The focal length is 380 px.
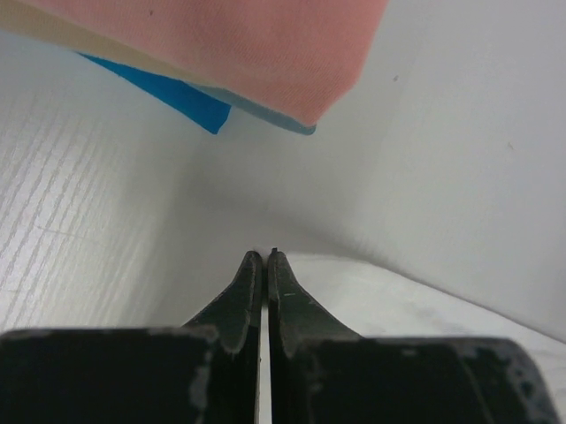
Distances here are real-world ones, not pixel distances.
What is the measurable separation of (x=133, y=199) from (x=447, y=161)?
0.620 feet

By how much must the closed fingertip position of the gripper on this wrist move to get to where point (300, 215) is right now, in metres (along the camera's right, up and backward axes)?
(0.016, 0.017, -0.064)

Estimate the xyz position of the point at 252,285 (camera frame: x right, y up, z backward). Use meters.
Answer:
(-0.008, -0.020, -0.104)

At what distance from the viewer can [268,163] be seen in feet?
0.660

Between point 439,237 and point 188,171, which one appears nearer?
point 188,171

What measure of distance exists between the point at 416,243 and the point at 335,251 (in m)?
0.058

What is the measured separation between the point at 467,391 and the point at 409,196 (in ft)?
0.717

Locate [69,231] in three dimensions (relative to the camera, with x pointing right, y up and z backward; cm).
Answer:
(-9.8, -0.9, -17.1)

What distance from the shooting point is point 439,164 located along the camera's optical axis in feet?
0.797

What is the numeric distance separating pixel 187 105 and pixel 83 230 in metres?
0.075

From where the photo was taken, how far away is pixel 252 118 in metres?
0.194

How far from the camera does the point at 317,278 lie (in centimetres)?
22.5

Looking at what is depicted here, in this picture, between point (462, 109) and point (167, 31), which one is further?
point (462, 109)

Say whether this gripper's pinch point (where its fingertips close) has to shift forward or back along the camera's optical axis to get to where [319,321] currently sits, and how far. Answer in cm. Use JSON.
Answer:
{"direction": "back", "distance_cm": 6.7}

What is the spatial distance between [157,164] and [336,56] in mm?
112

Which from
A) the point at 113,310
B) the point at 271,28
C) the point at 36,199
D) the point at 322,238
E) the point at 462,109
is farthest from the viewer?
the point at 462,109

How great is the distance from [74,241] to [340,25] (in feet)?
0.485

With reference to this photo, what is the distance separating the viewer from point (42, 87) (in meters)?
0.158

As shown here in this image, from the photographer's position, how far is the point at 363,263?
0.235 m

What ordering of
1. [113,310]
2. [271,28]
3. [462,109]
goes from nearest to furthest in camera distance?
[271,28] → [113,310] → [462,109]

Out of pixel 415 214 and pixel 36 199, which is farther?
pixel 415 214

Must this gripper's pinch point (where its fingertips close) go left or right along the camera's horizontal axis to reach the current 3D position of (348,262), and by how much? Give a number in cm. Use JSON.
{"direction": "right", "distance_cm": 4.5}

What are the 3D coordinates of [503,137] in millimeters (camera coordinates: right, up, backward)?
(147, 50, -259)

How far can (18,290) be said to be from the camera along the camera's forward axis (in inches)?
6.61

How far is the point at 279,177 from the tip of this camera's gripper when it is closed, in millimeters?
67

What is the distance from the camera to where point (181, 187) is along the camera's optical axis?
187 millimetres

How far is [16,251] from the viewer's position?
0.165 m
